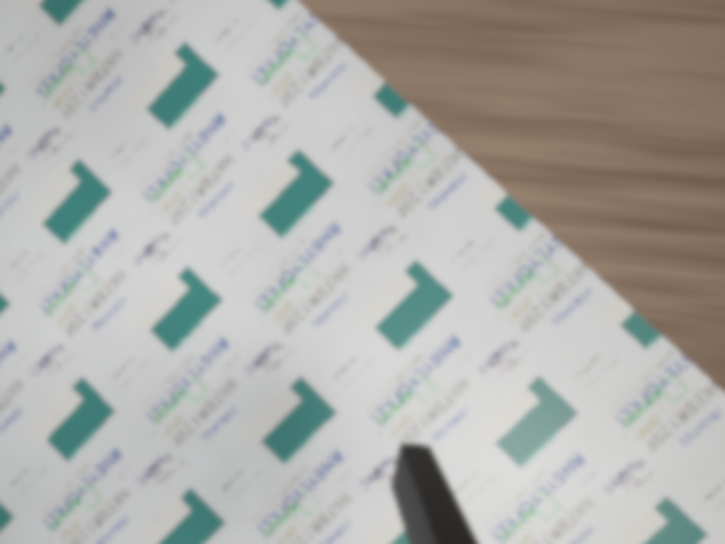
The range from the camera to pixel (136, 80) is 7 inches.
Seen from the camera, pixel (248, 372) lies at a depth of 7 inches.
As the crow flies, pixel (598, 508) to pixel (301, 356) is 4 inches.
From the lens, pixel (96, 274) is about 6 inches away.
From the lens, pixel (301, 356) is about 7 inches away.
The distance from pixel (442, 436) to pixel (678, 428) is 3 inches.
